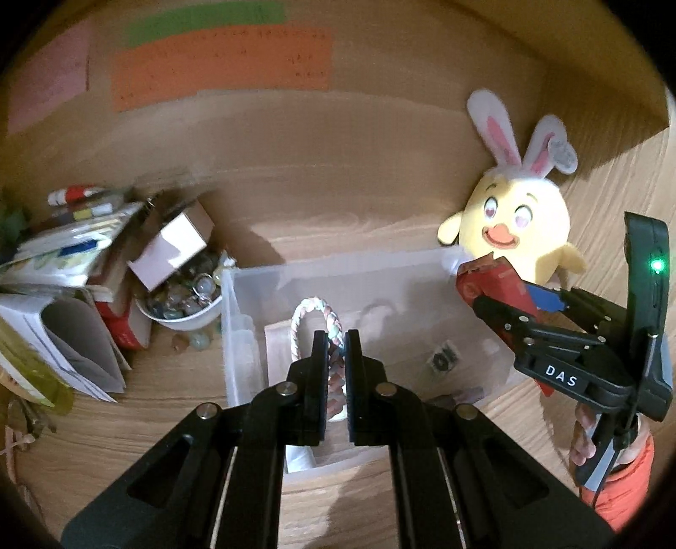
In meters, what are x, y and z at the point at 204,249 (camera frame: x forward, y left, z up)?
(0.236, 0.133, 0.024)

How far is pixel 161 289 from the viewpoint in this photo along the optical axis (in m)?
0.195

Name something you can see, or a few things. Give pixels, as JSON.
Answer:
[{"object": "clear bin", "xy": [237, 338]}]

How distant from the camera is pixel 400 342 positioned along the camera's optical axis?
0.260 metres

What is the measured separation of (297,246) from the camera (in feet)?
1.020

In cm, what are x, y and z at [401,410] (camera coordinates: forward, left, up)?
(6.9, -1.9, -4.1)

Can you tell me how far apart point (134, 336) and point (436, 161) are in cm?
38.3

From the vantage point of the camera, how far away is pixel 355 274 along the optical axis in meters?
0.245

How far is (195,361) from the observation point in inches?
8.41

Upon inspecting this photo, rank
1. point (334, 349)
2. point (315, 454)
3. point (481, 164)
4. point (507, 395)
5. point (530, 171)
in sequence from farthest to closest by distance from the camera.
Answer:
point (481, 164) > point (530, 171) > point (507, 395) > point (315, 454) > point (334, 349)

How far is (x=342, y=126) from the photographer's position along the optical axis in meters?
0.229

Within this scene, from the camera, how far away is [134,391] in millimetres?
173

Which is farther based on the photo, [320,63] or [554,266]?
[554,266]

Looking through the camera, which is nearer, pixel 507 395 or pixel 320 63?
pixel 320 63

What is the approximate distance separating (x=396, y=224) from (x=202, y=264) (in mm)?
243

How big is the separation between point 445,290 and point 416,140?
192 mm

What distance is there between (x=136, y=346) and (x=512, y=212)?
0.419 meters

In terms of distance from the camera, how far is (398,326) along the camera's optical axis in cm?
27.5
